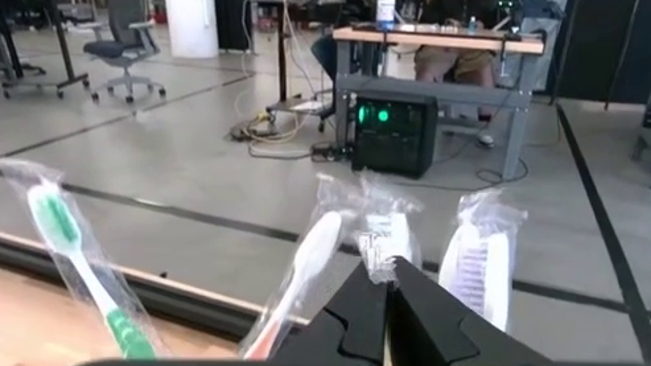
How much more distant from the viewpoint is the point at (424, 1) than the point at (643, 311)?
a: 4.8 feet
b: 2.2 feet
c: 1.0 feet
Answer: a
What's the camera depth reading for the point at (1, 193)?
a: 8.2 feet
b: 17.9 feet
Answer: a
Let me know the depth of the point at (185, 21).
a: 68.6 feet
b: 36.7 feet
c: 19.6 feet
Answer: c
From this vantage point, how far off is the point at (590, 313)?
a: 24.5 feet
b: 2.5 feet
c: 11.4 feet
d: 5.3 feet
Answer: d
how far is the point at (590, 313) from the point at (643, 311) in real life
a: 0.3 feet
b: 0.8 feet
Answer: b
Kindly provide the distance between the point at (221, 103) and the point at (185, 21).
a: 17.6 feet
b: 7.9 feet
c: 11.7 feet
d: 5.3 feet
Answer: b
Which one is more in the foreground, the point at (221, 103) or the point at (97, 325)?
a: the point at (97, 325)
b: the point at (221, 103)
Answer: a
